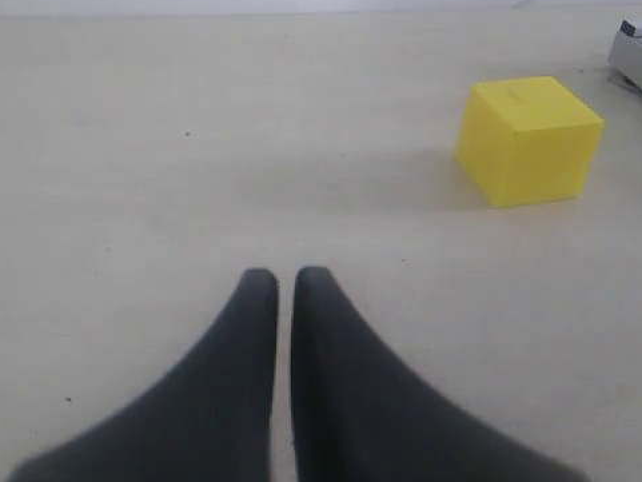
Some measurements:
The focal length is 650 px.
How far from the tips of my gripper is the cube in mm? Leave out the unit.
Answer:
313
